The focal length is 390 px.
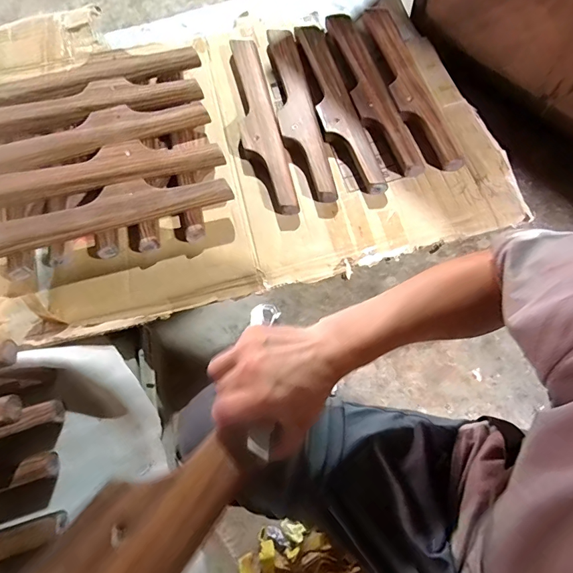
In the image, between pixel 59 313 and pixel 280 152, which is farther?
pixel 280 152

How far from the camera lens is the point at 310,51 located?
1.088 m

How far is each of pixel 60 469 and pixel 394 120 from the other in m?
1.035

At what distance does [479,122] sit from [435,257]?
0.360 meters

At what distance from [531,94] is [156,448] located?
4.478 ft

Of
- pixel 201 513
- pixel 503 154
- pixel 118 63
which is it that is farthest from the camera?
pixel 118 63

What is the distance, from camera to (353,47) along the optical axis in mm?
1094

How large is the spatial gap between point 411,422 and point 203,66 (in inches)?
42.59

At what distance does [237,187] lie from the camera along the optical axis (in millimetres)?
955

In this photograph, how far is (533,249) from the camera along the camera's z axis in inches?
13.34

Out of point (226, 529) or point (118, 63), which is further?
point (118, 63)

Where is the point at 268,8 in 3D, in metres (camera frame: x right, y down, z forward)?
(-0.056, -0.868, 1.252)

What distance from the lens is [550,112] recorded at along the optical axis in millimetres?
1136

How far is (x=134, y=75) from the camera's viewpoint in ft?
3.456

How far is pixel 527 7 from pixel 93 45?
1.213 m

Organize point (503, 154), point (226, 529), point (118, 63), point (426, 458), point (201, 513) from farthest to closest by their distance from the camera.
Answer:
point (118, 63) > point (503, 154) > point (226, 529) > point (426, 458) > point (201, 513)

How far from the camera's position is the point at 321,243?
87.4cm

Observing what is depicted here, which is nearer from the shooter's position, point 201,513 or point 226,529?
point 201,513

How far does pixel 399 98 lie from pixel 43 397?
3.481ft

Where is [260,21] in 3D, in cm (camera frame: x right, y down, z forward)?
(-7.7, -81.1, 122.6)

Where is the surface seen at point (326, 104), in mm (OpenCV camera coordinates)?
(104, -461, 1006)

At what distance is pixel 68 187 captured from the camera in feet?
2.945

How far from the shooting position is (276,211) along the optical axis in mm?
916
